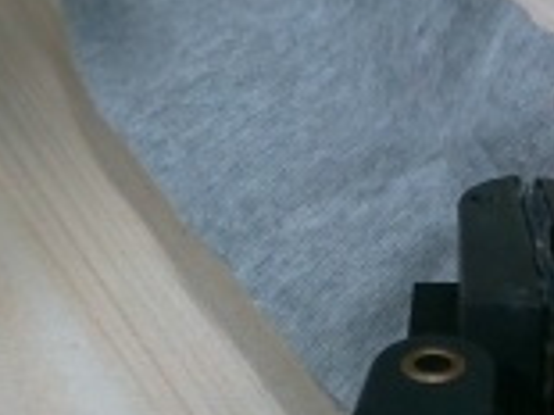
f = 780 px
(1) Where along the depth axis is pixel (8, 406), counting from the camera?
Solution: 16.6 centimeters.
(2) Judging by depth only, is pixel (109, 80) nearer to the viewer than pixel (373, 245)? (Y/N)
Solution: N.
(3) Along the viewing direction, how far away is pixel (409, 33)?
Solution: 14.8 centimeters.
